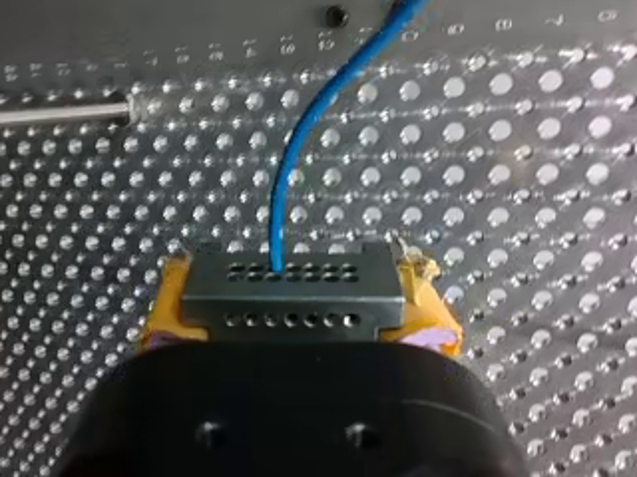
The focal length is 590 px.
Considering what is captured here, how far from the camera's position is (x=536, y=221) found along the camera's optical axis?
0.919 ft

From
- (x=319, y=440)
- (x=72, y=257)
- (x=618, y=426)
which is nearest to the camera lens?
(x=319, y=440)

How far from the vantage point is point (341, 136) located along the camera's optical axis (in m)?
0.299

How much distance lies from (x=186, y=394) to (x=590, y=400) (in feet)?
0.879

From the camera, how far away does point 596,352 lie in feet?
0.942

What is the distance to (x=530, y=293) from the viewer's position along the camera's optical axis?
29.0cm

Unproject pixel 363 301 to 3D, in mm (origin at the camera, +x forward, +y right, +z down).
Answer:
(116, 9, 12)

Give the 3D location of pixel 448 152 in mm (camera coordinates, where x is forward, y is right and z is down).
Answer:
(285, 61, -41)

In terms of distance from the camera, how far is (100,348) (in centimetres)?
39.0

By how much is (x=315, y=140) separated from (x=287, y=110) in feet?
0.069

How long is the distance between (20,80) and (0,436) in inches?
10.76

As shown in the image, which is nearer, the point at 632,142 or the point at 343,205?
the point at 632,142

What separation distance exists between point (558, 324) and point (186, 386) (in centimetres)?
24.8

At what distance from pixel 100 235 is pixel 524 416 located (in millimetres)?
263

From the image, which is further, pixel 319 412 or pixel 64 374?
pixel 64 374

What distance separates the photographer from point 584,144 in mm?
265

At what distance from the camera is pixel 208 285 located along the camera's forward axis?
4.72 inches

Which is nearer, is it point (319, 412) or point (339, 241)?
point (319, 412)

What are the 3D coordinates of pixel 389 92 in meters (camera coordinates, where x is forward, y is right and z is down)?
(0.286, 0.033, -0.069)

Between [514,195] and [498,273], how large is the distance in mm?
39

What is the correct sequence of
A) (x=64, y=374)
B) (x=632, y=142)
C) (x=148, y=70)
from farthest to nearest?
(x=64, y=374) → (x=148, y=70) → (x=632, y=142)

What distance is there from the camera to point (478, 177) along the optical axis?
0.929 feet

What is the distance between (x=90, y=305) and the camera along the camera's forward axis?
382 millimetres
